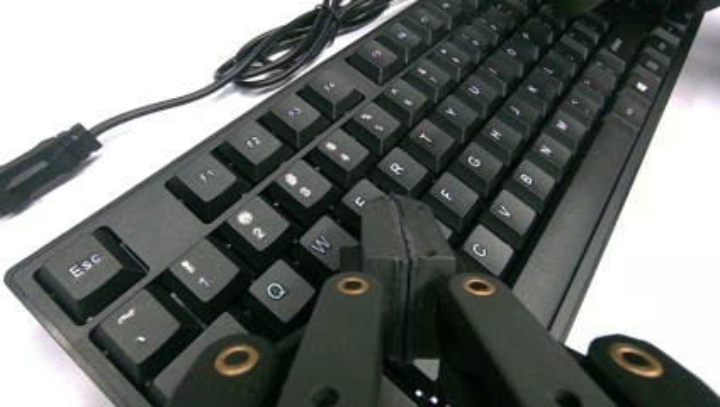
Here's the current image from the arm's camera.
> How far does the surface at (506, 253) lie from the point of view of this shot, in inches? No need to be exact. Just the number.
5
> Work out whether the surface at (87, 85) or the surface at (680, 151) is the more distant one.
surface at (680, 151)
> From the camera, how far is the surface at (537, 272), in inches? No need to be exact. Just the number.
5
> Which object lies further away from the lens, the surface at (50, 172) or the surface at (21, 385)?
surface at (50, 172)
> Estimate how far from the lens the surface at (437, 245) is. Answer in inches. No need to be exact. Just the number.
3
